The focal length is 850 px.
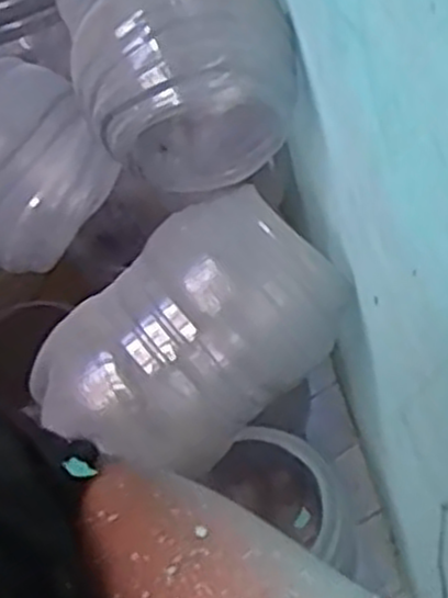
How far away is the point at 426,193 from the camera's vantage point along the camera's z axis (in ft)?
1.958

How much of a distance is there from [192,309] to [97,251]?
39.0cm

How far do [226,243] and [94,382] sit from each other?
219mm

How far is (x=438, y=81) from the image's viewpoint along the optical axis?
18.92 inches

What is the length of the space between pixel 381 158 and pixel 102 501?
1.478 ft

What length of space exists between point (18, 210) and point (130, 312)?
168mm

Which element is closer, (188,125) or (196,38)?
(196,38)

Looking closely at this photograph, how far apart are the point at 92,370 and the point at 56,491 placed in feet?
2.183

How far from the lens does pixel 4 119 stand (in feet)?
3.154

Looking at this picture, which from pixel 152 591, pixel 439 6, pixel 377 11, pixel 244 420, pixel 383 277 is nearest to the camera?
pixel 152 591

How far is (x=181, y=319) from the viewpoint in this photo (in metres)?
0.962

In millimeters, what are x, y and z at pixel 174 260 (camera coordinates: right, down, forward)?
(-56, -44, 969)

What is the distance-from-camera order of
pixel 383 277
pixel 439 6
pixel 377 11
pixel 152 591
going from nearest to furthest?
1. pixel 152 591
2. pixel 439 6
3. pixel 377 11
4. pixel 383 277

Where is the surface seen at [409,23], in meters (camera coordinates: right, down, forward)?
(0.113, -0.169, 0.503)

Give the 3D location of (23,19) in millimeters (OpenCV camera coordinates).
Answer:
(-255, -356, 1066)

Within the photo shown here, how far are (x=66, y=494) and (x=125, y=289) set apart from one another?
0.682m

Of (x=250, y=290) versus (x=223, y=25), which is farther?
(x=250, y=290)

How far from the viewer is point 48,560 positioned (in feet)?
0.937

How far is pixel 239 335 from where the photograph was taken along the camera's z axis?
1.084 metres

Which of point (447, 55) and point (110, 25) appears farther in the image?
point (110, 25)

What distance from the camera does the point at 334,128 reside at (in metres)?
0.811

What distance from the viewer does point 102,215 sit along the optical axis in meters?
1.240

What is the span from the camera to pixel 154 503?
31.0 centimetres
